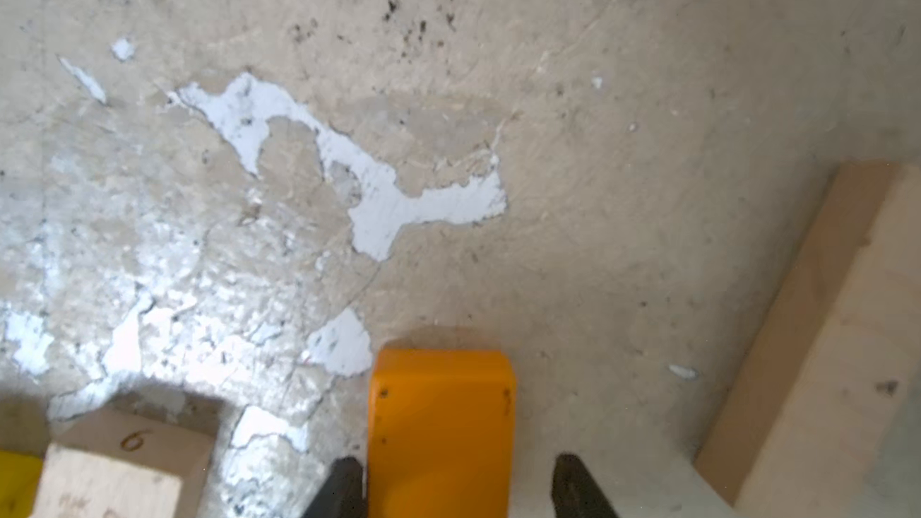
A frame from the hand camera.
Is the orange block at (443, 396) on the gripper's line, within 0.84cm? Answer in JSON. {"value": false}
